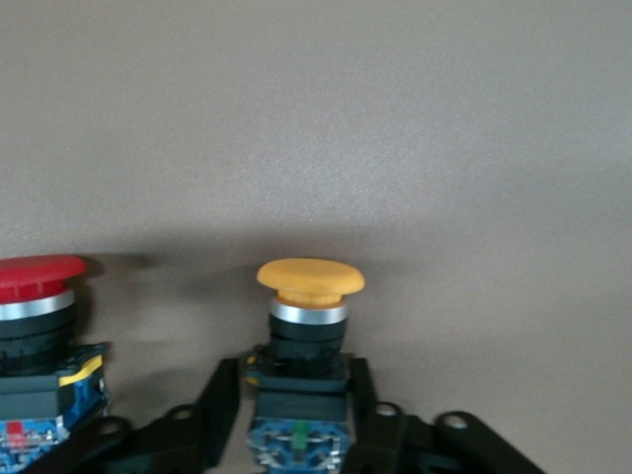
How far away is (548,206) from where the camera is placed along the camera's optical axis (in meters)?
0.165

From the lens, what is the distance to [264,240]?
160mm

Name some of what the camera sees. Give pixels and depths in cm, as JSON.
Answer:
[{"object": "bench", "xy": [395, 128], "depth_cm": 16.0}, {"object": "yellow button", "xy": [308, 336], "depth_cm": 14.1}, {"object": "red button", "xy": [35, 306], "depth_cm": 13.4}]

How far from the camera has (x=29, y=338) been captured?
134 mm

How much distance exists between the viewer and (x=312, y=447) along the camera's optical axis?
138mm

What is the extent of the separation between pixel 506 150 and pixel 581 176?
3.6cm

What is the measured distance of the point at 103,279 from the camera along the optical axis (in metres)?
0.158

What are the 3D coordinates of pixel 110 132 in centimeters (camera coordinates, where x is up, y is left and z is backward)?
(4.3, 8.5, -15.4)

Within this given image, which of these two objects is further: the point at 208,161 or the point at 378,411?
the point at 208,161

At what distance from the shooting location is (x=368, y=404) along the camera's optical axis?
0.121m

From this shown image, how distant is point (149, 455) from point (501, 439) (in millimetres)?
89

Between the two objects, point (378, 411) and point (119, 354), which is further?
point (119, 354)

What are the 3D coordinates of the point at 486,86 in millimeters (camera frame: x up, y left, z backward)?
(64, -71, -160)

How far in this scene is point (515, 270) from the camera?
0.546 feet

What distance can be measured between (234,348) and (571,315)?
0.149 m

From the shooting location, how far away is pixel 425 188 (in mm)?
162

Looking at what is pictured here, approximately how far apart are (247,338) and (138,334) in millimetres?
45
